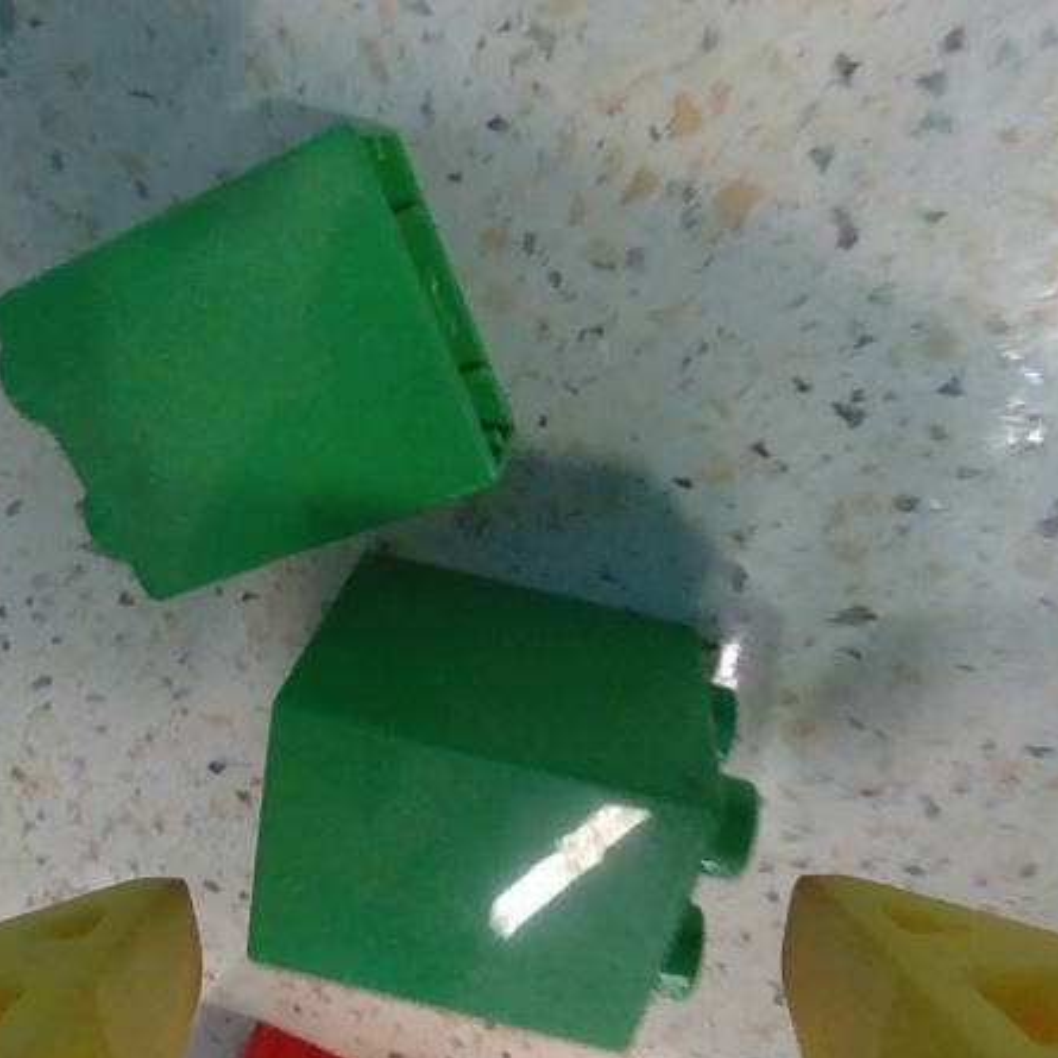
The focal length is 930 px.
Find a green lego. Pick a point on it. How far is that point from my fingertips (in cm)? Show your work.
Where the fingertips would meet: at (490, 925), depth ≈ 9.3 cm
Green lego: at (260, 379), depth ≈ 8.1 cm
Ahead = object depth − fingertip depth = 8.1 − 9.3 = -1.2 cm
Right of the fingertips ≈ -2.0 cm
Down from the fingertips ≈ -5.2 cm
Straight-line distance = √(ahead² + right² + down²) = √((-1.2)² + (-2.0)² + (-5.2)²) = 5.7 cm
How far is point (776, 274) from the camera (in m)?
0.086
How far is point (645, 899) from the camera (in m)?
0.080
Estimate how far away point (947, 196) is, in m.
0.081
